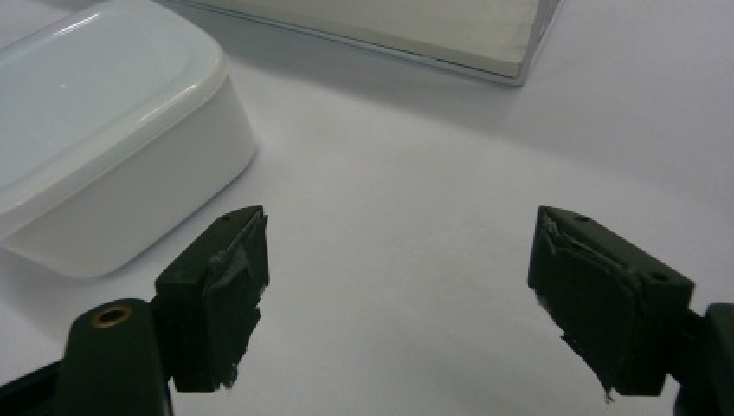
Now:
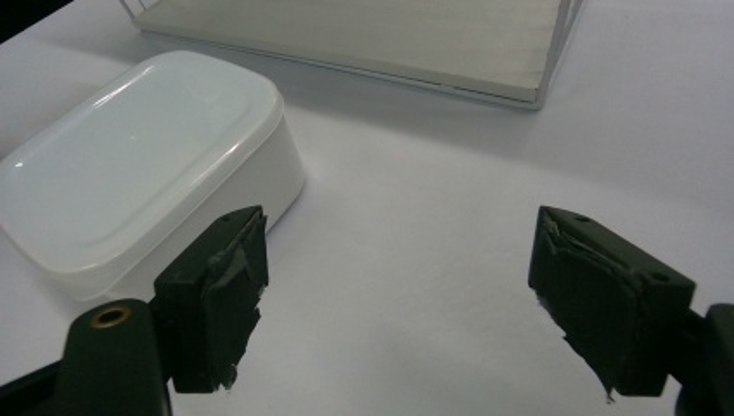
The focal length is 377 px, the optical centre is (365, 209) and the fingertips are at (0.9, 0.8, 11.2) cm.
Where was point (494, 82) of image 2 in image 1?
[476, 54]
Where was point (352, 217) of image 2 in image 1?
[307, 190]
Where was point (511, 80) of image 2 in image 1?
[494, 53]
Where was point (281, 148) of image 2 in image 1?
[227, 111]
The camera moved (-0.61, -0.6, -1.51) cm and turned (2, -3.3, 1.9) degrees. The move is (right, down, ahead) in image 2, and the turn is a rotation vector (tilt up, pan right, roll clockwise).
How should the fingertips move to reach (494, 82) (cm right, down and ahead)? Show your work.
In image 1: (476, 54)
Lens distortion: small
With the camera's turn undone = (476, 54) rotated by (-2, 3.3, -1.9) degrees = (493, 63)
Disparity in y = 63 - 82 = -19 px
Pixels from centre = 63 - 209 = -146 px
Depth = (focal length × move down - pixels from centre × move ahead) / disparity = (377 × (-0.6) - (-146) × (-1.51)) / (-19) = (-226.2 - 220.46) / (-19) = -446.66 / (-19) = 23.5 cm
Right of the camera = (x - centre x) × depth / focal length = (494 - 365) × 23.5 / 377 = 8.0 cm
Down from the camera = (y - centre y) × depth / focal length = (82 - 209) × 23.5 / 377 = -7.9 cm
From the fingertips = (right, down, depth) - fingertips = (8.0, -7.9, 23.5) - (0.9, 0.8, 11.2) = (7.1, -8.7, 12.3) cm
Between the fingers? no
